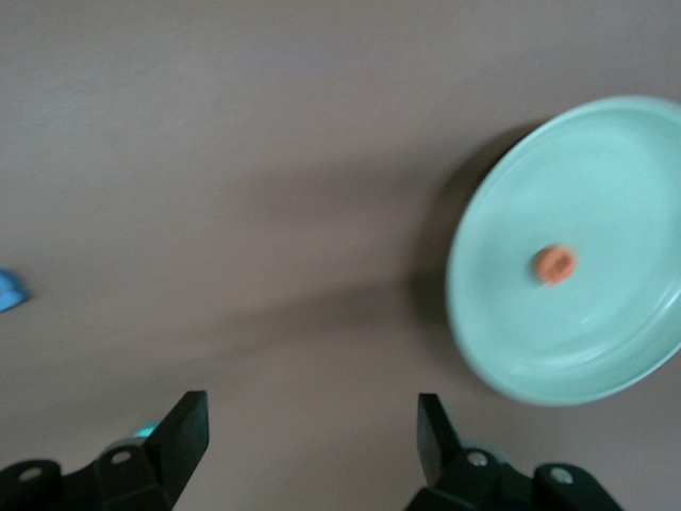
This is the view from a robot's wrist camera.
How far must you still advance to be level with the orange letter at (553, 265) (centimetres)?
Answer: around 11.1 centimetres
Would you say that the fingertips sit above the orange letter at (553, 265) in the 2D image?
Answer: no
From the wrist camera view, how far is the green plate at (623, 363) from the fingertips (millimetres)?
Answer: around 250 millimetres
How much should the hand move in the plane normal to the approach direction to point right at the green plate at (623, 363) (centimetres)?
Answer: 21.4 centimetres to the right and 3.2 centimetres down
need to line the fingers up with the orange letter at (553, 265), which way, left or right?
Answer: right
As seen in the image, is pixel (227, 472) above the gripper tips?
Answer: no
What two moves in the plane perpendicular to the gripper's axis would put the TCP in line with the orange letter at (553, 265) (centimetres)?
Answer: 15.1 centimetres to the right and 4.1 centimetres up
